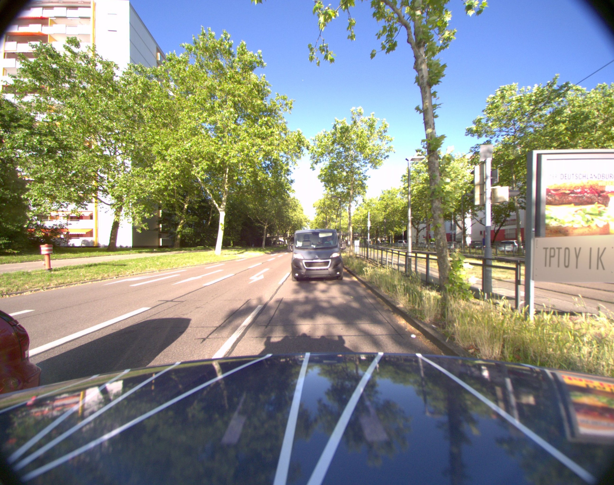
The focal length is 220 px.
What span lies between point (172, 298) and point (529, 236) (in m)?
8.94

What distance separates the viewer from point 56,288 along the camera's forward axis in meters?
8.43

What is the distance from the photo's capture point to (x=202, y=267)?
15936 millimetres

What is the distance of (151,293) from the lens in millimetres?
7908

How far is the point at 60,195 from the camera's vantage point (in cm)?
1355

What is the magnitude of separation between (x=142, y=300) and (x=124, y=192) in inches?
506

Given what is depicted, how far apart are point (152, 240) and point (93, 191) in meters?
24.5

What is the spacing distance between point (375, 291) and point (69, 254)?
22667 mm

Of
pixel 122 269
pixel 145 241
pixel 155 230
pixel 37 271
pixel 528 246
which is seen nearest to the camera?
pixel 528 246

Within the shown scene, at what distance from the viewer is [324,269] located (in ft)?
26.7

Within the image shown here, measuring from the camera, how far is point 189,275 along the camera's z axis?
1221 cm

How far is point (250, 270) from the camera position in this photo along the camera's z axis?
13734mm

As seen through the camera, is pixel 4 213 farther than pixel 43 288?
Yes

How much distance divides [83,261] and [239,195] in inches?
621

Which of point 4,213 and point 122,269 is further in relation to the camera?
point 4,213

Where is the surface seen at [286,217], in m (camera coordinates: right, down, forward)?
(-5.31, -6.68, 52.99)

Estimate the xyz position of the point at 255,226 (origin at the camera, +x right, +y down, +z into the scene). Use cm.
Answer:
(-1565, -532, 6364)

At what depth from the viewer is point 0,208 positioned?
43.7 feet

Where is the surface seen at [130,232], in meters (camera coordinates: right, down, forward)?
(-28.77, -2.02, 34.81)

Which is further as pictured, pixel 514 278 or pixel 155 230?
pixel 155 230

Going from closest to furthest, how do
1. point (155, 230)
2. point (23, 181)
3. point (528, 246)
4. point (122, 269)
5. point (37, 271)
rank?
point (528, 246)
point (37, 271)
point (122, 269)
point (23, 181)
point (155, 230)

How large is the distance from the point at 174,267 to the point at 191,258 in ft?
14.8

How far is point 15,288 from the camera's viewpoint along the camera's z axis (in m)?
7.77
